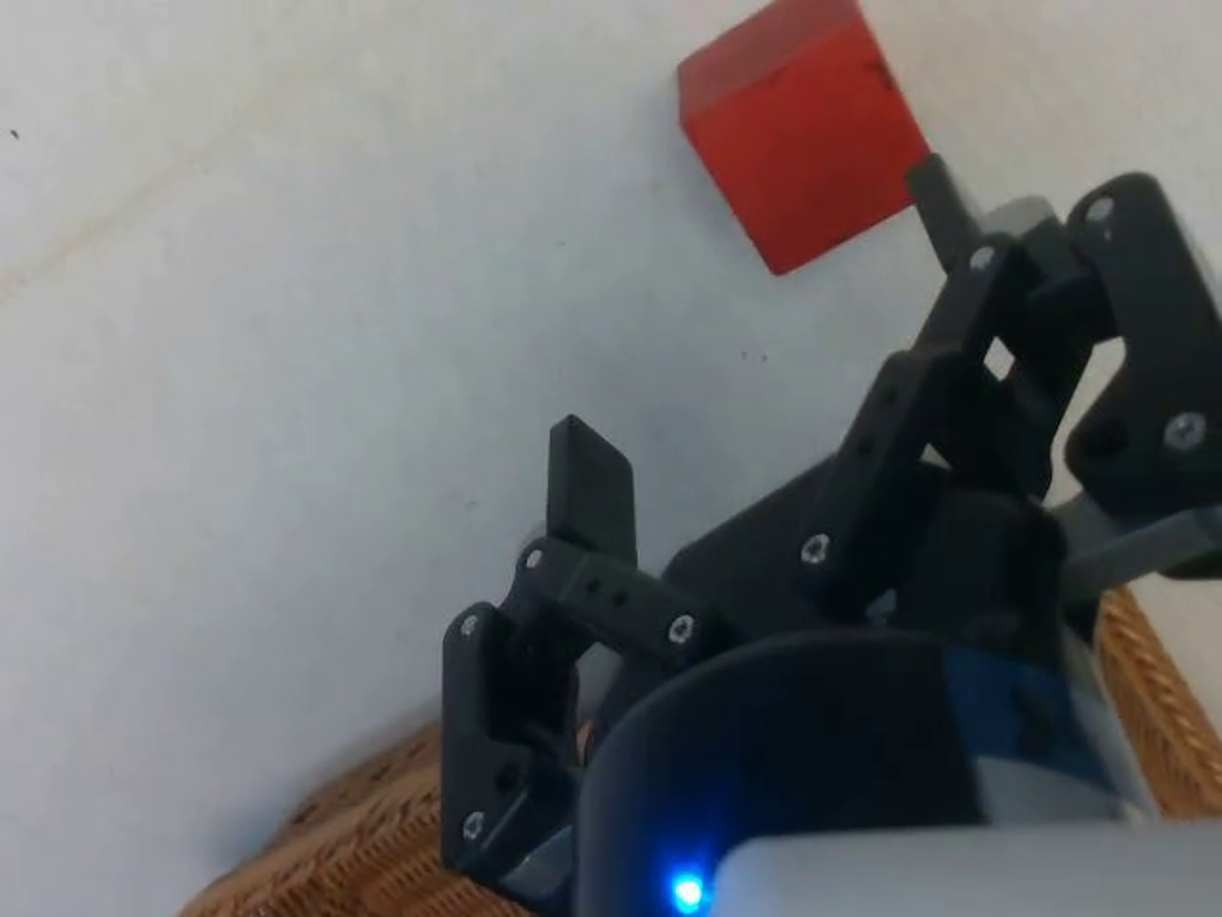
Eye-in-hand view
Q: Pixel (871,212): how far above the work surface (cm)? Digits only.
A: 5.2
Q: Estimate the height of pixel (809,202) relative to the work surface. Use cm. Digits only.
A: 5.1
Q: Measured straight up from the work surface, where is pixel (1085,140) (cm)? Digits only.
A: 0.0
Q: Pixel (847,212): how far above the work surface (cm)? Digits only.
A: 5.1
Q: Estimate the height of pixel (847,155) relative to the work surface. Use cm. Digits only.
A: 5.2
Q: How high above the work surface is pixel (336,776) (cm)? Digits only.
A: 0.0
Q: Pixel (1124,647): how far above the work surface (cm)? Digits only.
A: 5.5
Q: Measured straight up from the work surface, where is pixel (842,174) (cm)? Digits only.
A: 5.1
